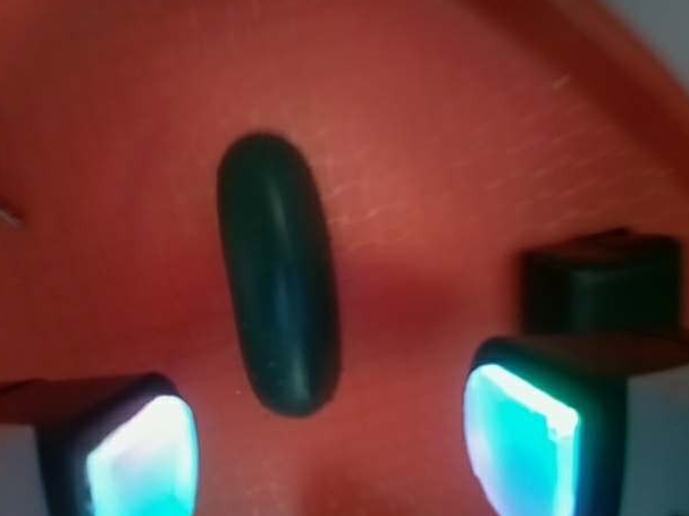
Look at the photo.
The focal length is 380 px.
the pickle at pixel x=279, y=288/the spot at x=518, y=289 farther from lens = the spot at x=518, y=289
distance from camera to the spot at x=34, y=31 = 9.8 cm
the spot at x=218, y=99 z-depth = 10.6 cm
